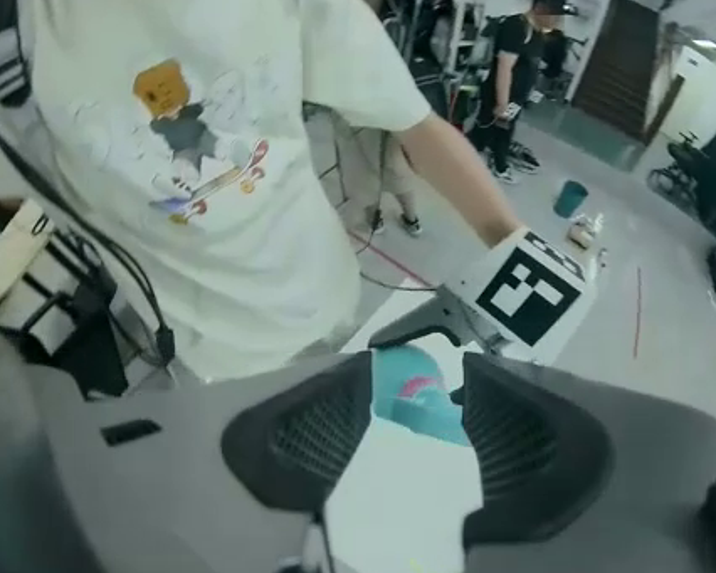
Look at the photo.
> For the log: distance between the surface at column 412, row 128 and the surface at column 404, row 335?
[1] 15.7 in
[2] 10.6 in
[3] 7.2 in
[2]
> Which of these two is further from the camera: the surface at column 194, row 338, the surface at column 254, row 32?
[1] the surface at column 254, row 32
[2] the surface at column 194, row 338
[2]
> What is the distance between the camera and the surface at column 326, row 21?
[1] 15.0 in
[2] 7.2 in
[2]
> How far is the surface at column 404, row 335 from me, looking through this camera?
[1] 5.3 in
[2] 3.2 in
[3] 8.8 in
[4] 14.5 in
[3]
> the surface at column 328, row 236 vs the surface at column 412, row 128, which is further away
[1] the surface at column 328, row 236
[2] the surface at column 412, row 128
[1]
